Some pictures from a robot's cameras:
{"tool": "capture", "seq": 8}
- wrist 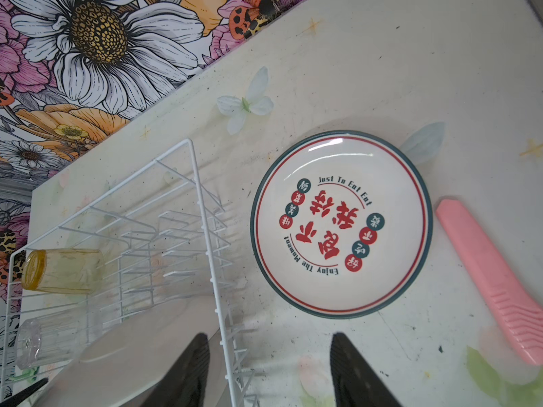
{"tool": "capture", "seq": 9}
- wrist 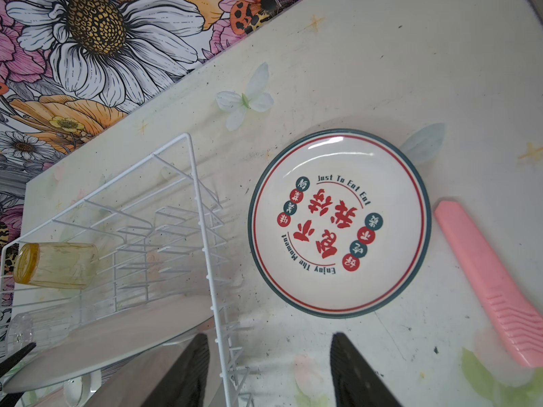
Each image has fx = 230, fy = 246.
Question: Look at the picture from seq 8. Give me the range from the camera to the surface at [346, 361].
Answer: 7.2 centimetres

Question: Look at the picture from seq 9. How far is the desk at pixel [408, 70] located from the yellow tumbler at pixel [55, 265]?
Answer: 58.6 centimetres

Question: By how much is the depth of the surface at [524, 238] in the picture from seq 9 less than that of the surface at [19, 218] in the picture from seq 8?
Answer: 49.5 centimetres

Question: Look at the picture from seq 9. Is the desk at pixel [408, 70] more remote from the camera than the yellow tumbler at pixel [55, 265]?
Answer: no

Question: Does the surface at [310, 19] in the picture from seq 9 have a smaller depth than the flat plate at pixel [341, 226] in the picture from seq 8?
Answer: no

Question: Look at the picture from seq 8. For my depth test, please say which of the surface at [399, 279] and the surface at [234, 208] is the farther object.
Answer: the surface at [234, 208]

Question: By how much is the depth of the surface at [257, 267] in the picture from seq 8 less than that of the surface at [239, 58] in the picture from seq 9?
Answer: 8.9 centimetres

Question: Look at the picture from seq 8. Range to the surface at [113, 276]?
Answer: 44.8 centimetres

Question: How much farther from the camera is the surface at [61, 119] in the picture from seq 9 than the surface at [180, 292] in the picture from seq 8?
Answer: 17.1 centimetres

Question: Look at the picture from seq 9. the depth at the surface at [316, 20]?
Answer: 35.5 centimetres

